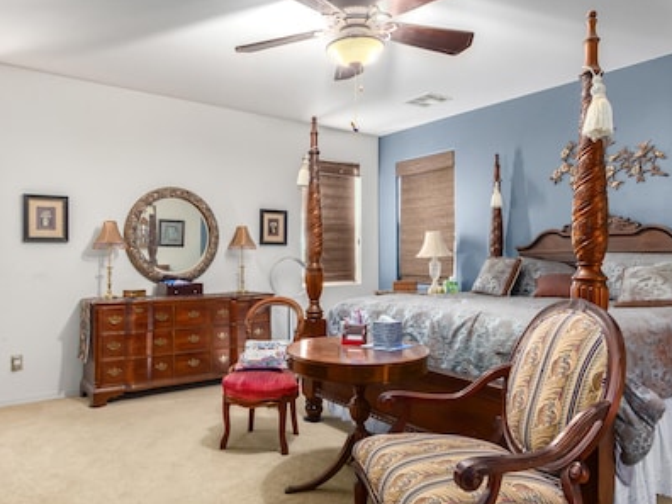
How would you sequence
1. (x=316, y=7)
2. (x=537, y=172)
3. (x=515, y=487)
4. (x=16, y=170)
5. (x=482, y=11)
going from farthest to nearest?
(x=537, y=172)
(x=16, y=170)
(x=482, y=11)
(x=316, y=7)
(x=515, y=487)

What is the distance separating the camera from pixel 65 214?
4.48 m

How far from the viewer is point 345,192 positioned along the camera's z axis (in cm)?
657

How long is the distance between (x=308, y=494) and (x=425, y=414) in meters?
0.81

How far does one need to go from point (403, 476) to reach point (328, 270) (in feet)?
15.3

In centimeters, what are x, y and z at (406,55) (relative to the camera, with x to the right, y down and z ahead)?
(53, -149, 406)

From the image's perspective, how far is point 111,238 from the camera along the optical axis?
450 centimetres

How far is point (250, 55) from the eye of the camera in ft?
13.0

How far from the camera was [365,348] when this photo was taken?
2675 mm

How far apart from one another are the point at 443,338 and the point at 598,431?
1482mm

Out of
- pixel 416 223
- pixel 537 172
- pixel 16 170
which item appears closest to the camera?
pixel 16 170

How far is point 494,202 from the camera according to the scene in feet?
17.4

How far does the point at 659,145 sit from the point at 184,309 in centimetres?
412

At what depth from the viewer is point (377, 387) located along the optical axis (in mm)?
3498

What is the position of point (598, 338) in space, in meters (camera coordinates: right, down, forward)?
(0.86, 0.29, 1.82)

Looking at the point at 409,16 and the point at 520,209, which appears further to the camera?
the point at 520,209

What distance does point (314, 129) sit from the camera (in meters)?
3.80

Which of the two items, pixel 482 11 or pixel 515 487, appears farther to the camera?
pixel 482 11

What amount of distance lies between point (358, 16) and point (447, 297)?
2208 mm

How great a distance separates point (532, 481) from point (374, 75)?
11.6ft

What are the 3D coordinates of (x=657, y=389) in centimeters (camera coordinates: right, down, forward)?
(154, 66, 265)

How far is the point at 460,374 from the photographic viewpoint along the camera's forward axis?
9.89 ft

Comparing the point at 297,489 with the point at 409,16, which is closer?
the point at 297,489
